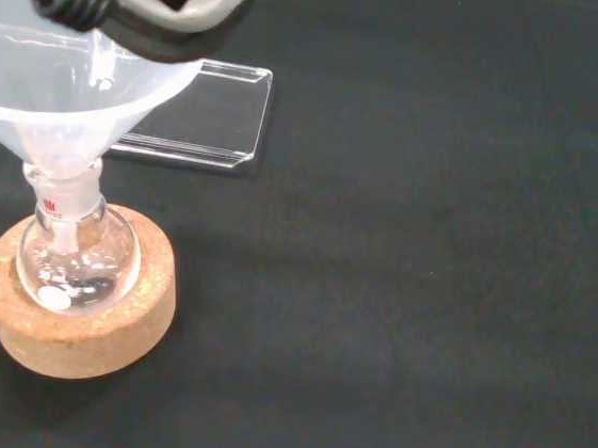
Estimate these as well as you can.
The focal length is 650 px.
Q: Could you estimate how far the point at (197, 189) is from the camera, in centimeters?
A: From the viewpoint of this photo, the point at (197, 189) is 37.0 centimeters away.
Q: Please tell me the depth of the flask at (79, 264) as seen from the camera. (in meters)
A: The flask at (79, 264) is at a depth of 0.264 meters.
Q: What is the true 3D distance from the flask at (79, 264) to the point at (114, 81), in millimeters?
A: distance from the flask at (79, 264) to the point at (114, 81) is roughly 79 millimeters
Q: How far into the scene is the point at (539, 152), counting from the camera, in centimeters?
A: The distance from the camera to the point at (539, 152) is 43.6 centimeters.
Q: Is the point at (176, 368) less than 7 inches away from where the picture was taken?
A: No.
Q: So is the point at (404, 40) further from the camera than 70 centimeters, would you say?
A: No.
